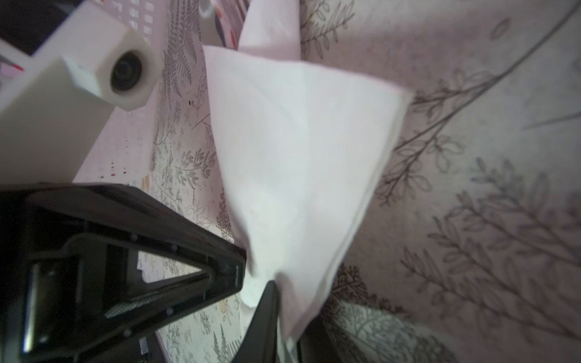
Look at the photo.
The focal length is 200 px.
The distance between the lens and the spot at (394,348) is 6.8 centimeters.
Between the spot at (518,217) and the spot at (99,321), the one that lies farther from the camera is the spot at (99,321).
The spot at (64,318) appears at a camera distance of 7.7 centimeters.
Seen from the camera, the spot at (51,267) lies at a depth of 7.3 centimeters.
